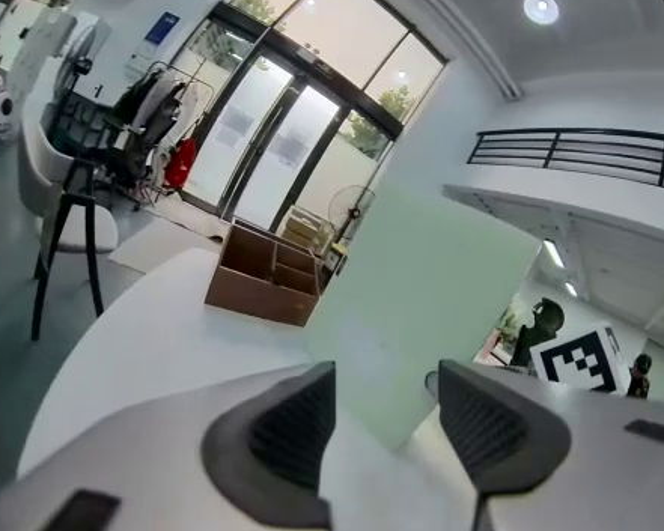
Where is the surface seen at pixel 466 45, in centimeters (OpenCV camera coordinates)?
(210.3, -390.6, 245.3)

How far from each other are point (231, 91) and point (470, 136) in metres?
3.955

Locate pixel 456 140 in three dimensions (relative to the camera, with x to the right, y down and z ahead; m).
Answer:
(2.100, -2.218, 3.199)

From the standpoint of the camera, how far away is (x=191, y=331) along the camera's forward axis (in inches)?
12.08

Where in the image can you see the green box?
(423, 309)

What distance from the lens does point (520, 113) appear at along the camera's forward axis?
2.570 metres

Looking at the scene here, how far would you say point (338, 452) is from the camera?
0.229m

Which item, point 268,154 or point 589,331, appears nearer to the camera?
point 589,331

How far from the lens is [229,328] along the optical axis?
0.352m

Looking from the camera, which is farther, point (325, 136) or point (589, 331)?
point (325, 136)

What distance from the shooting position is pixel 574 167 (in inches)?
63.59

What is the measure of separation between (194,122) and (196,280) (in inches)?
117.89

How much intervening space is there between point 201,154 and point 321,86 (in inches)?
75.50

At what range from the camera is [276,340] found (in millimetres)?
379

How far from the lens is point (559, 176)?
1.680 metres

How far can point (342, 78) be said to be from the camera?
2.728 m

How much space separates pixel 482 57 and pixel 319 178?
11.794ft
